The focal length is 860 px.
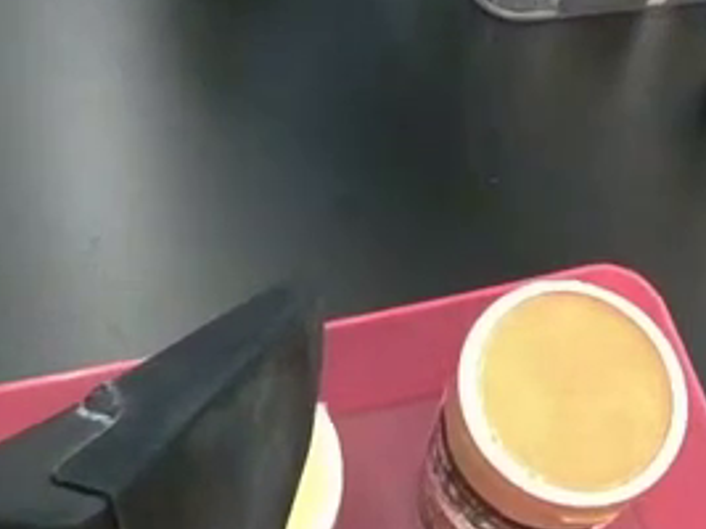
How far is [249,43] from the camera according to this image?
1.348ft

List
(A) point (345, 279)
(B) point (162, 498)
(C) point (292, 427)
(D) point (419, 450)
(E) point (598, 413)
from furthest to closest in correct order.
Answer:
(A) point (345, 279) > (D) point (419, 450) > (E) point (598, 413) > (C) point (292, 427) > (B) point (162, 498)

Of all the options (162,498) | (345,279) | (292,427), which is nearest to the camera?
(162,498)

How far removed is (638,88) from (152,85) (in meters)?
0.231

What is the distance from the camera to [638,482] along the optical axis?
0.197m

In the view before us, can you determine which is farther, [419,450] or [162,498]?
[419,450]

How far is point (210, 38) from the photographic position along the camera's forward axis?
1.349ft

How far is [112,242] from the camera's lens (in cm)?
35.5

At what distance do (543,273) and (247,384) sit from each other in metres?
0.287

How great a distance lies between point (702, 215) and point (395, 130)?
0.477ft

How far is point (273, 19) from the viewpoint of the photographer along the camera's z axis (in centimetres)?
42.0

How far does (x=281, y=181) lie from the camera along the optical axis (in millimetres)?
373

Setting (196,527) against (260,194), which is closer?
(196,527)

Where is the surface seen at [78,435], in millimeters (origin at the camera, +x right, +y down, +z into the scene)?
(-20, 13, 72)

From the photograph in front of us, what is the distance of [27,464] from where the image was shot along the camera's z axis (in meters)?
0.068

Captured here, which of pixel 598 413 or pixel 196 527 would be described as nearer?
pixel 196 527

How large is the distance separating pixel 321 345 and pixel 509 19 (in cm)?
35.9

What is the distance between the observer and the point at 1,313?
1.109ft

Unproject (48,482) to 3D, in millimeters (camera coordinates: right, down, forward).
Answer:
(-20, 15, 65)

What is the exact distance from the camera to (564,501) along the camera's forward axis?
19.7 centimetres

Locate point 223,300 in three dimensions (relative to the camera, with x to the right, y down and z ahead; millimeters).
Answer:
(-47, 13, 345)

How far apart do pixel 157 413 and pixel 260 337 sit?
0.017m

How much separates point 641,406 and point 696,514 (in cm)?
8.3
